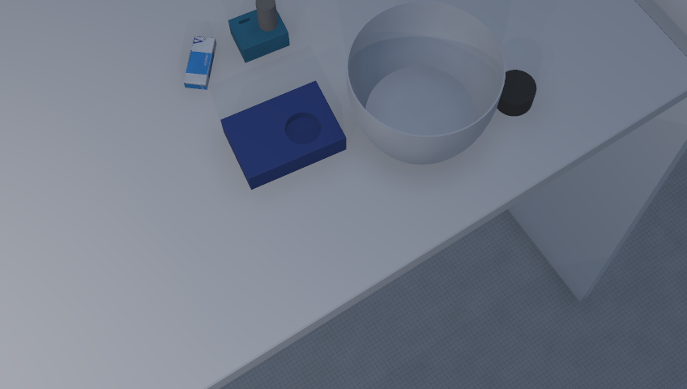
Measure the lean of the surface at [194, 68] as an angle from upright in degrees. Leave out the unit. 90
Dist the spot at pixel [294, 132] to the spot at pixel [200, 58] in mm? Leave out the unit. 159
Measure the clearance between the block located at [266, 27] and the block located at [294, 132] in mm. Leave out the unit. 78
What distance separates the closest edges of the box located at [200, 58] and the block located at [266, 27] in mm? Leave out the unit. 22
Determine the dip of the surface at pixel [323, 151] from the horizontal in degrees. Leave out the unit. 89
